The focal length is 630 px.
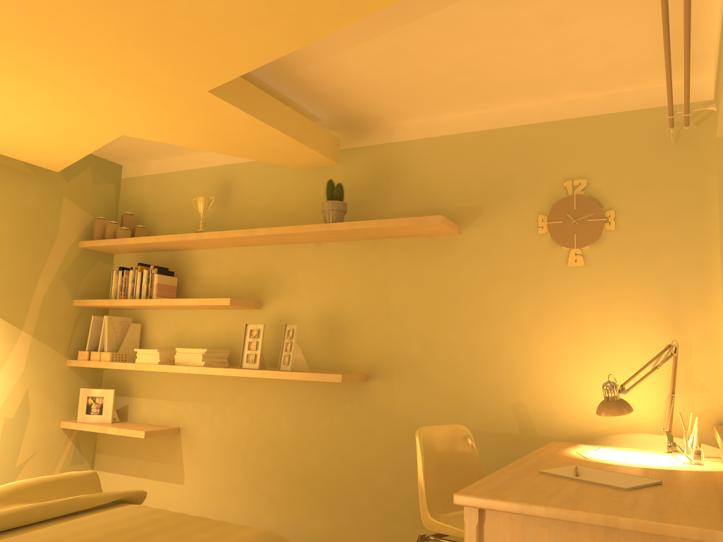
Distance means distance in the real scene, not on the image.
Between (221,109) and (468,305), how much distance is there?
156 centimetres

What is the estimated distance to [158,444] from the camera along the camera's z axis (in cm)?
409

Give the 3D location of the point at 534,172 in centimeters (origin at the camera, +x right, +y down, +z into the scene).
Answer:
(89, -50, 320)

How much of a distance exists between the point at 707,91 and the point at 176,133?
2.55 m

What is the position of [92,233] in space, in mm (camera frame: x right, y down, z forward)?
(-1876, -258, 4361)

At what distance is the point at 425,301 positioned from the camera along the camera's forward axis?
3.38 meters

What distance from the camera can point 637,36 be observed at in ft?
8.34

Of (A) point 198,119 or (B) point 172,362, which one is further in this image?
(B) point 172,362

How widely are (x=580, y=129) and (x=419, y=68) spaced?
892 mm

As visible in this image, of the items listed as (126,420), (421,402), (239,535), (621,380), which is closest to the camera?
(239,535)

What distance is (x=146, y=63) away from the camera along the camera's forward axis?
2.41m

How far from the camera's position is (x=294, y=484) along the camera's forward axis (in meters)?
3.58

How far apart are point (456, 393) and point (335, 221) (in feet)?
3.69

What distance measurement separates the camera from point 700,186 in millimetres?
2846

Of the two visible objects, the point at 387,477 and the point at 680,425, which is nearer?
the point at 680,425

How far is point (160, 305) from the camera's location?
3845 millimetres

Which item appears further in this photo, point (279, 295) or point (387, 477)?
point (279, 295)

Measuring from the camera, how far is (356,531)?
337 cm

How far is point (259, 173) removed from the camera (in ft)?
13.2

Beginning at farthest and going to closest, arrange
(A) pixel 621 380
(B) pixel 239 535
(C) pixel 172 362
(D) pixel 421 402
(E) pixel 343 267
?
(C) pixel 172 362 > (E) pixel 343 267 > (D) pixel 421 402 > (A) pixel 621 380 > (B) pixel 239 535

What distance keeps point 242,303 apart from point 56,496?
1.44 m

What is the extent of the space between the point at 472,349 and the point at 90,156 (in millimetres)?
2972

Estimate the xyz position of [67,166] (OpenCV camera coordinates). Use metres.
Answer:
(-1.79, -0.64, 3.82)
